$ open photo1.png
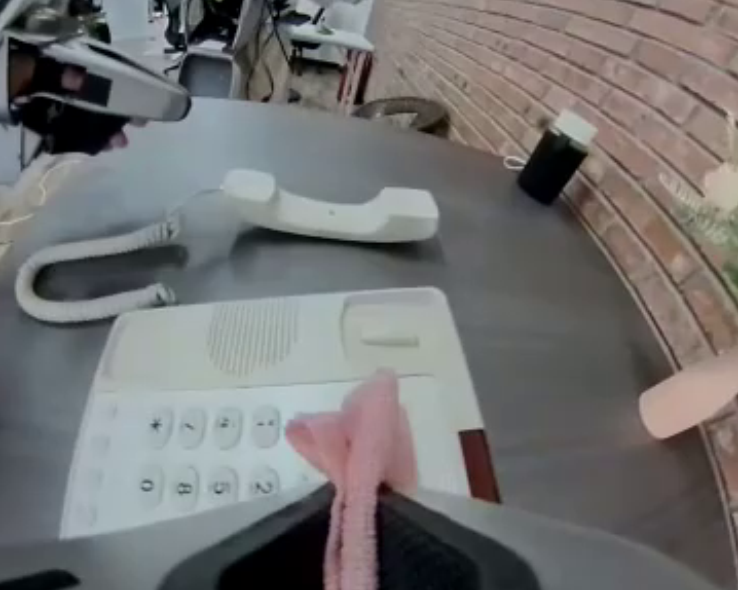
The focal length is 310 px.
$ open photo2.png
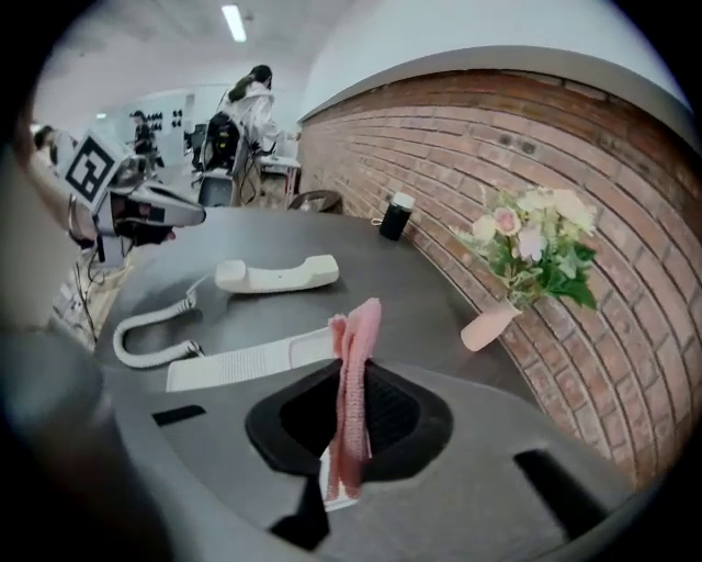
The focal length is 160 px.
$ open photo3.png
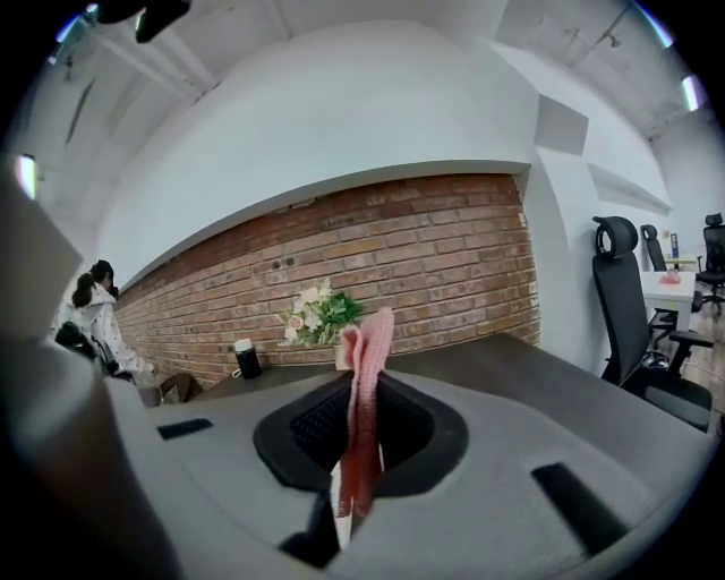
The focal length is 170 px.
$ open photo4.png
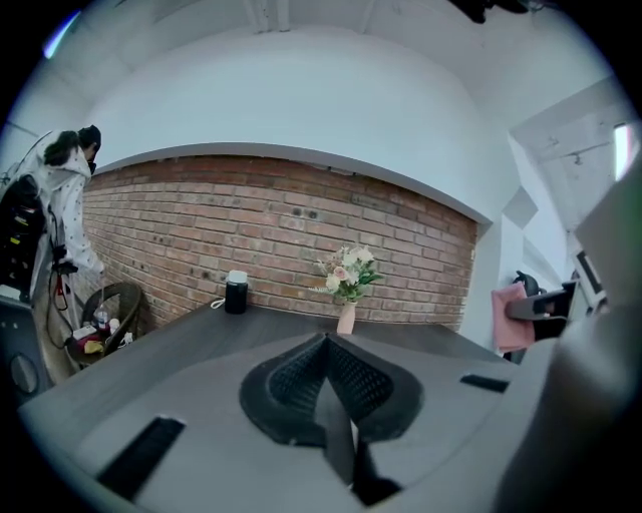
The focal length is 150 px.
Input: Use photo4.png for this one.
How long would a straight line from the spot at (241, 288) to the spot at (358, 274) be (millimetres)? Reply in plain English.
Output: They're about 417 mm apart.
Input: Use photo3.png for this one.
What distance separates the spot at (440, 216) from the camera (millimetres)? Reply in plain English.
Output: I'd say 617 mm.
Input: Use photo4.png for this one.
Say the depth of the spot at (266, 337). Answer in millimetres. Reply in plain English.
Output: Around 416 mm.
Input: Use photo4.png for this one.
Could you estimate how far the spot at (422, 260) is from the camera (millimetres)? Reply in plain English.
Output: I'd estimate 714 mm.
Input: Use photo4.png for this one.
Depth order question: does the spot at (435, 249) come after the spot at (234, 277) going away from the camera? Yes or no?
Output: yes
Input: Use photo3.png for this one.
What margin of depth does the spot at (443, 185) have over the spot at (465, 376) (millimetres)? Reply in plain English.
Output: My estimate is 210 mm.
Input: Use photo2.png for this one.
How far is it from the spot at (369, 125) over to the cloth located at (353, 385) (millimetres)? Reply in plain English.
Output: I get 1243 mm.
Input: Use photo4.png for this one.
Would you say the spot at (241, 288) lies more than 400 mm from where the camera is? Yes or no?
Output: yes
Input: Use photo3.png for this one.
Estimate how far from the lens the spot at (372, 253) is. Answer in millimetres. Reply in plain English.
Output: Around 646 mm.
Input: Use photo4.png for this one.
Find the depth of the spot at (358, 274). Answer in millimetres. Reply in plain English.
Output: That's 456 mm.
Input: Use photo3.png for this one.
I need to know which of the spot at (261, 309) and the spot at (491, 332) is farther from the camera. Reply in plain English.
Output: The spot at (261, 309) sits farther back.
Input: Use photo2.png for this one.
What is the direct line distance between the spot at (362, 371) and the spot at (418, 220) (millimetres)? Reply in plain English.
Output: That's roughly 622 mm.
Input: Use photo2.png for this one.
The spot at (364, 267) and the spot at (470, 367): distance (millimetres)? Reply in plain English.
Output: Estimated: 315 mm.
